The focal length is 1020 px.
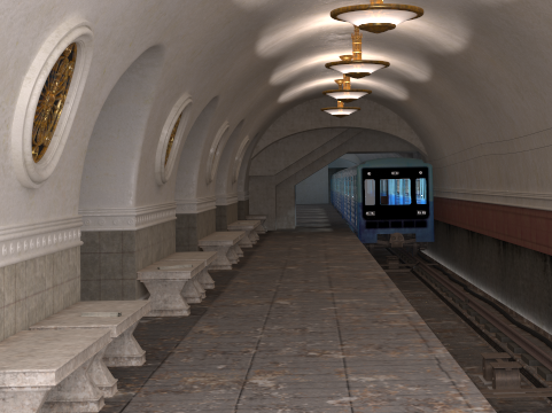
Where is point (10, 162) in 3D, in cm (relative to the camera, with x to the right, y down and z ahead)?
(-172, -29, 673)

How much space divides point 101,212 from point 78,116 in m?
3.42

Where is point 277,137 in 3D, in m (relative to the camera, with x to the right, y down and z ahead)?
(0.04, -2.05, 30.01)

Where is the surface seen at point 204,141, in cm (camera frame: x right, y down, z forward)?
(-120, -111, 1735)

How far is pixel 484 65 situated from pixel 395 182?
13.3 metres

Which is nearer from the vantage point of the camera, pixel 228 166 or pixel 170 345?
pixel 170 345

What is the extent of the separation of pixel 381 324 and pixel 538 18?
3.98 metres

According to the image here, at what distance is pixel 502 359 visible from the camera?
13217 mm

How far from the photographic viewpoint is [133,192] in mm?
11554

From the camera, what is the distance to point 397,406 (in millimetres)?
6743

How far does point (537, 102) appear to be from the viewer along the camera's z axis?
47.0ft

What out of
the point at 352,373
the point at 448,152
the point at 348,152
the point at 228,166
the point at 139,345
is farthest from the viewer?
the point at 348,152

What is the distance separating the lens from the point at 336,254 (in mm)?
20785

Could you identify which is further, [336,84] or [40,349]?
[336,84]

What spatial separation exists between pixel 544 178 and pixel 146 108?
276 inches

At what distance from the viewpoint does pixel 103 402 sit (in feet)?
23.2

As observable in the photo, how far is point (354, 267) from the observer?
17.4 m

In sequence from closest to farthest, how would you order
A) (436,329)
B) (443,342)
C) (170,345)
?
(170,345), (443,342), (436,329)

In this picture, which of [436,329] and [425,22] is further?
[436,329]

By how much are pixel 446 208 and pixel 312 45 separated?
34.5ft

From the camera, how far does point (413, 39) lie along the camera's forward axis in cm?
1692

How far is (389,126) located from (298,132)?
2.71 m

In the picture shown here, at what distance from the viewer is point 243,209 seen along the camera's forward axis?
29548 millimetres
